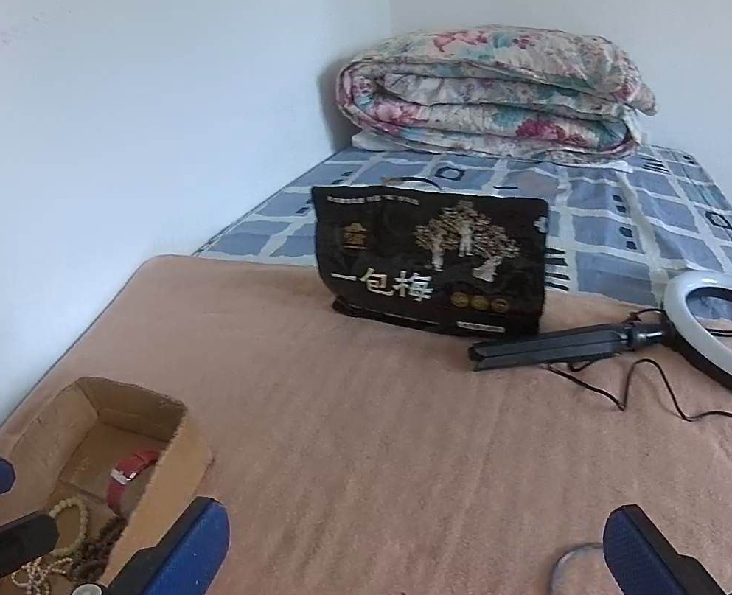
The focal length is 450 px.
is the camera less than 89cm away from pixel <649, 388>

yes

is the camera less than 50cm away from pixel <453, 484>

yes

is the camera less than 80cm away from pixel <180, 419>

yes

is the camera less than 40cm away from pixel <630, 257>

no

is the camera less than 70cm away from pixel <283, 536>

yes

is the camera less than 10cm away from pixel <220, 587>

no

